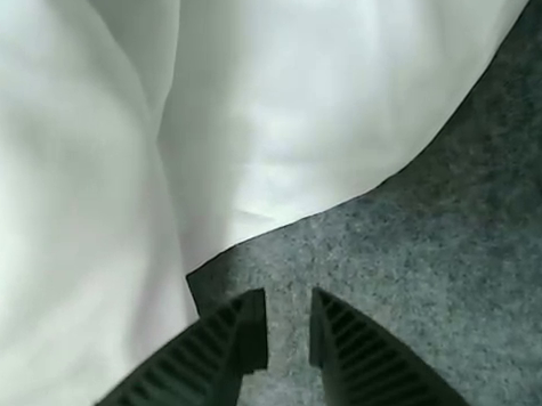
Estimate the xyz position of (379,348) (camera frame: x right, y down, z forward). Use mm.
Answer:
(20, 27, 94)

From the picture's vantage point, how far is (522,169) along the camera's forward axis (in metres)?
0.159

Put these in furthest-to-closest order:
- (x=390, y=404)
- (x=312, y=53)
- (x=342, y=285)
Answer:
(x=342, y=285), (x=312, y=53), (x=390, y=404)

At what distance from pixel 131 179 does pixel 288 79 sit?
0.063m

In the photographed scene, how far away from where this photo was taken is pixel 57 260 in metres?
0.122

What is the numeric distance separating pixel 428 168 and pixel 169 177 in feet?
0.281

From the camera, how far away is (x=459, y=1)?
143mm

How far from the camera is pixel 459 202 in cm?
16.4

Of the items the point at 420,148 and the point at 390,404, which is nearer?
the point at 390,404

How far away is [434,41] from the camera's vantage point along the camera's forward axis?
0.477 ft

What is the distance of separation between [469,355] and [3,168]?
0.482ft

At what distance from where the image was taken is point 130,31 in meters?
0.125

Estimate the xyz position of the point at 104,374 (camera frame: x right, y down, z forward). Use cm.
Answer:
(-4.7, 4.9, 14.7)

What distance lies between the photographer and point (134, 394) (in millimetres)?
92

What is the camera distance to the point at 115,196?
0.397ft

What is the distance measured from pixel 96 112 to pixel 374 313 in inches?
4.45

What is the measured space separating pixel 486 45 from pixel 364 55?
0.035 meters

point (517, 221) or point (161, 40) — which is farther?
point (517, 221)

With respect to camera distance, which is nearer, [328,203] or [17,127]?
[17,127]

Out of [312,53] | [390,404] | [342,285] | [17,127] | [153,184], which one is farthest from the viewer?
[342,285]

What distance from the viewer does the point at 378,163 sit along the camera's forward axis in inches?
6.47

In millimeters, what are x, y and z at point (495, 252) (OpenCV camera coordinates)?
(73, 16, 163)

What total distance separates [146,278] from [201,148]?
5.1cm
